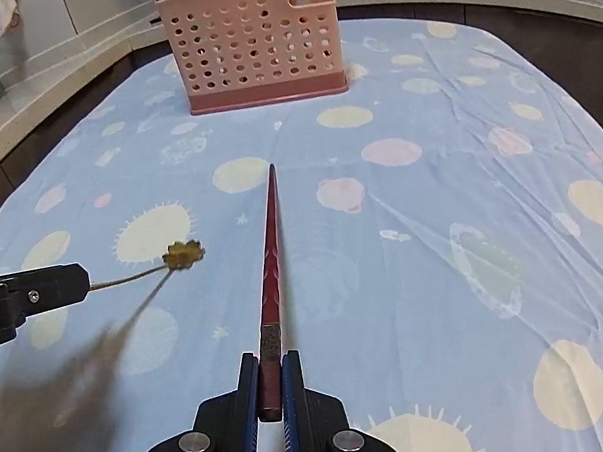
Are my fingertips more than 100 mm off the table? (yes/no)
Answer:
No.
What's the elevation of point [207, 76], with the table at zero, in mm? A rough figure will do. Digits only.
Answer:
42
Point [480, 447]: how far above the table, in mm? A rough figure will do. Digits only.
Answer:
0
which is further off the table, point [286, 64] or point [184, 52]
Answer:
point [184, 52]
